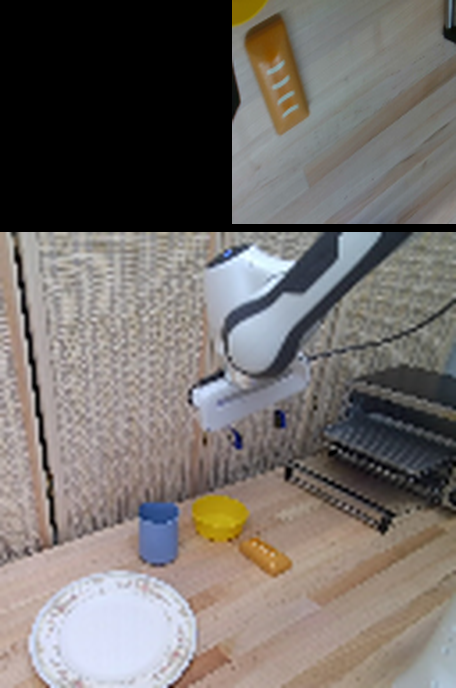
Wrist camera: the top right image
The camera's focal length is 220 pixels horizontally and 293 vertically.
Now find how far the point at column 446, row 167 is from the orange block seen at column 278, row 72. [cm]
39.9 cm
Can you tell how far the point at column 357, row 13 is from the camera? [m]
0.290 m
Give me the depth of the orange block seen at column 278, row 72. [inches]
10.6 in
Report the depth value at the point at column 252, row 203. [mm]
327 mm
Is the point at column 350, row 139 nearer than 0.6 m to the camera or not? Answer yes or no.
yes
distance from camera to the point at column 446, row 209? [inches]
21.0 in
